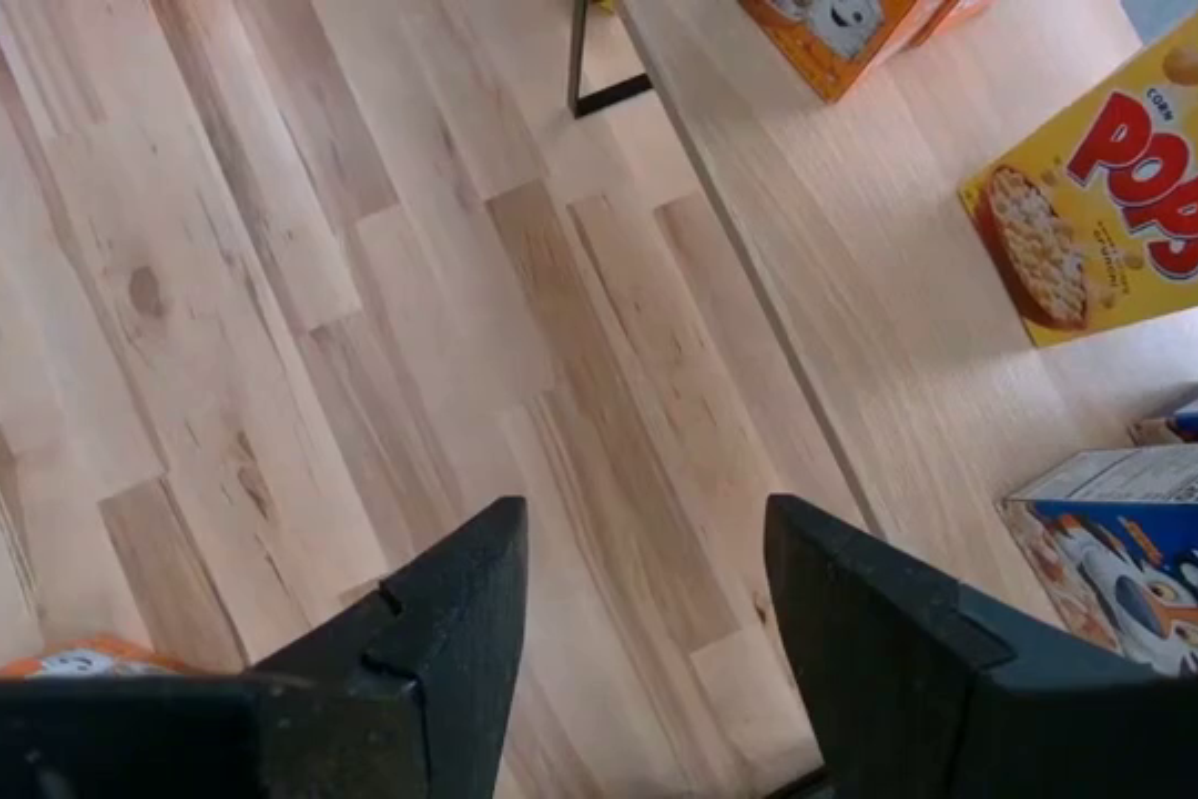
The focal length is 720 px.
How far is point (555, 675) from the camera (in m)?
0.399
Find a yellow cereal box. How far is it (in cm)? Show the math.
Position in the image: (1130, 207)
Edge pixels: (1115, 73), (1180, 306)
Apparent size = √((1180 - 1115)² + (306 - 73)²) = 242 px
Physical size ≈ 7.3 cm
Distance from the camera = focal length · physical size / apparent size = 720 · 7.3 / 242 = 21.7 cm
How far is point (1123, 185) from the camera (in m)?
0.219
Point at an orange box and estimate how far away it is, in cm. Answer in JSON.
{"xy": [837, 34], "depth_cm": 25.7}
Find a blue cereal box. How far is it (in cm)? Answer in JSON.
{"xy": [1143, 524], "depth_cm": 20.8}
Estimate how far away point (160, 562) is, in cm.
39.3
